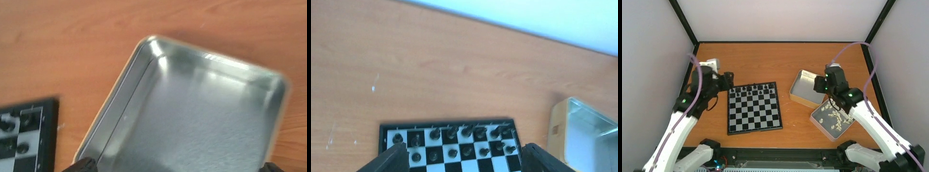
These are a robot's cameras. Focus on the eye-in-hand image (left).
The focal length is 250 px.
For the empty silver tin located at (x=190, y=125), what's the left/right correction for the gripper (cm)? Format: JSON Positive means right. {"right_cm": 1.3}
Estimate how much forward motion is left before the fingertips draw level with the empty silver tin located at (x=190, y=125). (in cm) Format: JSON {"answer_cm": 18.3}
